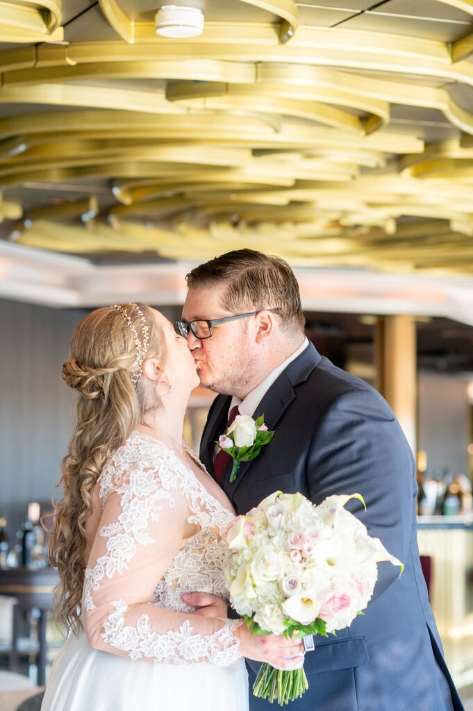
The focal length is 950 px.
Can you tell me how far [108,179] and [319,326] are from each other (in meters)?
8.06

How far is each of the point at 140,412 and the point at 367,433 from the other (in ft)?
1.92

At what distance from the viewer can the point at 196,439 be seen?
12.6 m

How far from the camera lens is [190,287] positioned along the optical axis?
9.05ft

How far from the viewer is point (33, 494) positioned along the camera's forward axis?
10.7 metres

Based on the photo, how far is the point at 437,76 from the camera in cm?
446

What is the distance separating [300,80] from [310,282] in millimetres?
6797

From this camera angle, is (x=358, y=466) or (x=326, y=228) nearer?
(x=358, y=466)

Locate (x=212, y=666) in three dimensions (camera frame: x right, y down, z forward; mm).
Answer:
(-59, 780, 2373)

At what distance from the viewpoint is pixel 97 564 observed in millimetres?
2104

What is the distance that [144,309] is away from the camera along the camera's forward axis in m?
2.47

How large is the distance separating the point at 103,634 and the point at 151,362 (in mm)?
692

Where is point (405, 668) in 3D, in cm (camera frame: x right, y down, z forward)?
(44, 81, 245)

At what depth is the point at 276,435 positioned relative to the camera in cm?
260

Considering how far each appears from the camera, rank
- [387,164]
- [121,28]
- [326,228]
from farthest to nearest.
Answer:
[326,228] → [387,164] → [121,28]

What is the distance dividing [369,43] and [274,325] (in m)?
1.77

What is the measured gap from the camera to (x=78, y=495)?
236 cm

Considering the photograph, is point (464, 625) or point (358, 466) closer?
point (358, 466)

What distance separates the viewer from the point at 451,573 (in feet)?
27.9

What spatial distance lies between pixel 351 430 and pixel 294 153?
3.54 meters

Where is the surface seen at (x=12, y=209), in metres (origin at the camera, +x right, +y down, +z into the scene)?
(-1.77, -1.15, 7.47)

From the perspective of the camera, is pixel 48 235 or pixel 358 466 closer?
pixel 358 466

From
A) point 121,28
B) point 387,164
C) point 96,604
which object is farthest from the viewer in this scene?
point 387,164
